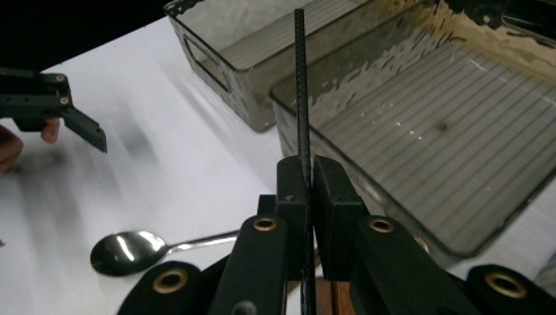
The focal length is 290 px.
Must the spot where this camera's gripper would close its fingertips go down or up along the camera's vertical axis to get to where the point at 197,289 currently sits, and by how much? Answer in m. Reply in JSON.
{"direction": "down", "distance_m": 0.019}

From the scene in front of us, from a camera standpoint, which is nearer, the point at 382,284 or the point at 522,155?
the point at 382,284

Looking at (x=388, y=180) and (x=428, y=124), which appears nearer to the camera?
(x=388, y=180)

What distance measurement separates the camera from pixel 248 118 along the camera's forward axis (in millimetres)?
269

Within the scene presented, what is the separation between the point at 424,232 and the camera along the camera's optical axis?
13.0cm

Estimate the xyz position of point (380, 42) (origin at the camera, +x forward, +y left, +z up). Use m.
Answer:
(0.247, -0.090, 0.100)

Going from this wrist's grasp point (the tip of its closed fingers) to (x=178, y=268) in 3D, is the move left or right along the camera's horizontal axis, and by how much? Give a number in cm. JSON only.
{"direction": "left", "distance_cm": 2.9}

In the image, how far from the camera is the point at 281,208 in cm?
7.5

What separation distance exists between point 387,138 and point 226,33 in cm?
23.7

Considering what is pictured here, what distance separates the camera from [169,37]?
403 mm

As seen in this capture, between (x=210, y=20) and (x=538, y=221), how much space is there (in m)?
0.360

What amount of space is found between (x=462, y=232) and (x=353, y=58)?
0.157 m

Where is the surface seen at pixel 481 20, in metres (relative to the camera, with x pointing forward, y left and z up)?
(0.294, -0.212, 0.142)

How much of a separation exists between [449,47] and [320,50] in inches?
6.66

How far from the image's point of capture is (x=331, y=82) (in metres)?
0.240

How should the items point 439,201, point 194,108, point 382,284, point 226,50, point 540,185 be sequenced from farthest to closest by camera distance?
point 226,50 → point 194,108 → point 439,201 → point 540,185 → point 382,284

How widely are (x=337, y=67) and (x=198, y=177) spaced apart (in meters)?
0.154

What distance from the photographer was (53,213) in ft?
0.844

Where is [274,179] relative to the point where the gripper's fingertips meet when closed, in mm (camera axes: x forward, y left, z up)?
(135, 11, -12)

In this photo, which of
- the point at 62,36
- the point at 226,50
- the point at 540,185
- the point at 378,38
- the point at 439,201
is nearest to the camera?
the point at 540,185

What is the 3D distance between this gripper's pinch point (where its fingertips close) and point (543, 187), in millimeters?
123

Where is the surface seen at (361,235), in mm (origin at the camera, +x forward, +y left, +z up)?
(67, -20, -18)

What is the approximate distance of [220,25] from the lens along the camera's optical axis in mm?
346

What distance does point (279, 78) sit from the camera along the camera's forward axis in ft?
0.795

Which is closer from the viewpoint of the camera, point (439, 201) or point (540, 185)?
point (540, 185)

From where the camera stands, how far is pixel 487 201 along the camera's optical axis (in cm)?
21.2

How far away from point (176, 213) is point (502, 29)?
1.180 feet
